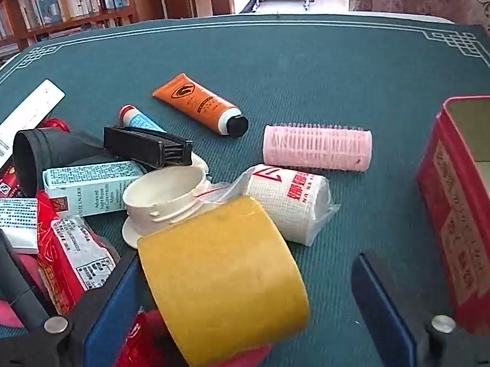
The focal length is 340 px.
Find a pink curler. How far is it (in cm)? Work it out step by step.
Position in the image: (289, 145)
Endpoints: (263, 143), (371, 150)
Size in pixels = √((371 - 263)² + (150 - 143)²) = 108 px
Actual size ≈ 7.0 cm
Depth = focal length · actual size / size in pixels = 340 · 7.0 / 108 = 22.0 cm
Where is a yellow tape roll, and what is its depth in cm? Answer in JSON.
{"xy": [223, 276], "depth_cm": 10.2}
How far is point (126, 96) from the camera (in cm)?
32.2
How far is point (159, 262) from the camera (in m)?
0.105
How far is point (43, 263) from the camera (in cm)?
14.2
